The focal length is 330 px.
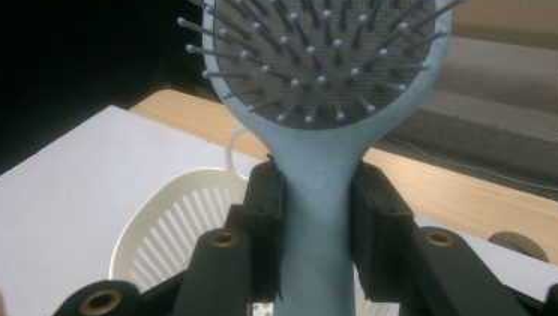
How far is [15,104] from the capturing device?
2.142 feet

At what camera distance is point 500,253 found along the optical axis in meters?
0.275

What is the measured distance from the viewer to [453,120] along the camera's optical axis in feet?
4.807

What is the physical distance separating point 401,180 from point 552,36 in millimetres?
1272

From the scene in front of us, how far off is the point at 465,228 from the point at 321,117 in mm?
301

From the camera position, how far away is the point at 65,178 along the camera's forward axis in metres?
0.399

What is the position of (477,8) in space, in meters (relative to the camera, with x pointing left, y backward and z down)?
(-0.779, -1.265, -0.587)

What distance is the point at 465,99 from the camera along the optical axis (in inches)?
62.02

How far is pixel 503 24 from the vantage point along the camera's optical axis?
1.248 m

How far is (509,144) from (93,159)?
148.8cm

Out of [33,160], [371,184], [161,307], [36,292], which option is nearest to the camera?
[161,307]

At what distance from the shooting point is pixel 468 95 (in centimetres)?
160.0

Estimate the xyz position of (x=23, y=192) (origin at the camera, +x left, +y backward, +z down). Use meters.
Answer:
(0.302, -0.387, 0.041)

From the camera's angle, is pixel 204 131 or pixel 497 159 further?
pixel 497 159

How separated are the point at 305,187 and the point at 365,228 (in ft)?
0.064

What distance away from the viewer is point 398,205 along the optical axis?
0.247ft

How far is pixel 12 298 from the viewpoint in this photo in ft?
0.944

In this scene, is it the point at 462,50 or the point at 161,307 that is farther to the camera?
the point at 462,50

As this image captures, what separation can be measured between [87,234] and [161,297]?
32.3cm

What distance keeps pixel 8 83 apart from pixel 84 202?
1.503 feet

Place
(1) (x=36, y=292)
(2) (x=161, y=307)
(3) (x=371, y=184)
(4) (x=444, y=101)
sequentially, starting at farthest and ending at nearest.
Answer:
(4) (x=444, y=101) > (1) (x=36, y=292) > (3) (x=371, y=184) > (2) (x=161, y=307)

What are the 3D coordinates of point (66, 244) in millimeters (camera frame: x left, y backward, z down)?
(212, -325, 87)

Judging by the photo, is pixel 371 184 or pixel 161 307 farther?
pixel 371 184
